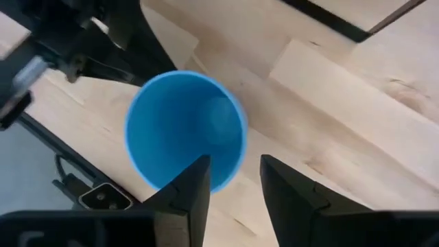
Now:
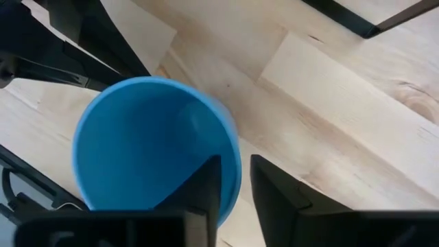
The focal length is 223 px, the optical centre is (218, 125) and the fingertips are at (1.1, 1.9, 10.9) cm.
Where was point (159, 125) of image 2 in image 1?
[185, 114]
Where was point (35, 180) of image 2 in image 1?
[80, 165]
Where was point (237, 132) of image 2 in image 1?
[248, 124]
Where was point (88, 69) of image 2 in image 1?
[134, 68]
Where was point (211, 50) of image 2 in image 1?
[227, 54]
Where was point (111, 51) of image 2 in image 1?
[150, 54]
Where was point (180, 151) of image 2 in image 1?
[200, 138]
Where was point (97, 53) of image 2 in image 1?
[140, 55]
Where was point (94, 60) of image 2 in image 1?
[138, 61]
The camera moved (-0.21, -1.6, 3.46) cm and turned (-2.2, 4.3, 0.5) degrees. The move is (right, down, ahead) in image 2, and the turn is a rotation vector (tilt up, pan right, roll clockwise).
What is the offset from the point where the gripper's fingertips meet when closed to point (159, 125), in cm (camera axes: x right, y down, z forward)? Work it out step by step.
Match in image 1: (185, 114)
Lens distortion: small
With the camera's turn undone = (185, 114) rotated by (2.2, -4.3, -0.5) degrees = (167, 106)
Disparity in y = 106 - 125 = -19 px
Pixels from centre = 106 - 125 = -19 px
Depth = (focal length · move down - pixels from centre · move ahead) / disparity = (223 · (-1.6) - (-19) · 3.46) / (-19) = (-356.8 - (-65.74)) / (-19) = -291.06 / (-19) = 15.3 cm
Right of the camera = (x - centre x) · depth / focal length = (159 - 218) · 15.3 / 223 = -4.0 cm
Down from the camera = (y - centre y) · depth / focal length = (125 - 125) · 15.3 / 223 = 0.0 cm
Offset = (right, down, depth) - fingertips = (-4.0, 0.0, 15.3) - (1.1, 1.9, 10.9) = (-5.1, -1.9, 4.4) cm
Between the fingers? no
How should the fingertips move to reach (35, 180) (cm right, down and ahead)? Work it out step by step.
Match in image 1: (80, 165)
Lens distortion: small
With the camera's turn undone = (80, 165) rotated by (2.2, -4.3, -0.5) degrees = (57, 159)
Disparity in x = 57 - 35 = 22 px
Pixels from centre = 57 - 218 = -161 px
Depth = (focal length · move right - pixels from centre · move ahead) / disparity = (223 · (-0.21) - (-161) · 3.46) / 22 = (-46.83 - (-557.06)) / 22 = 510.23 / 22 = 23.2 cm
Right of the camera ≈ -19.3 cm
Down from the camera ≈ 5.8 cm
Offset = (right, down, depth) - fingertips = (-19.3, 5.8, 23.2) - (1.1, 1.9, 10.9) = (-20.4, 3.9, 12.3) cm
Between the fingers? no
